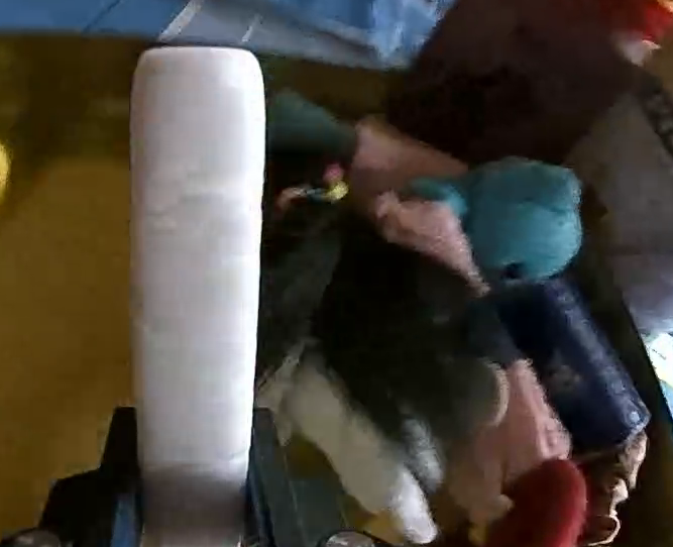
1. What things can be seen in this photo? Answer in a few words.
A long white object, a pile of soft toys, a dark blue item
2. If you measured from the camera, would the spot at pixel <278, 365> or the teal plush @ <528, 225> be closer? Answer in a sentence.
The spot at pixel <278, 365> is in front.
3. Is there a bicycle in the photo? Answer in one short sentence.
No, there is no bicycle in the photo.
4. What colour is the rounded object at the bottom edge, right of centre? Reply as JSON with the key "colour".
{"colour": "red"}
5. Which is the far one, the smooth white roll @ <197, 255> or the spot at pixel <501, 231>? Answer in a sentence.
My answer is the spot at pixel <501, 231>.
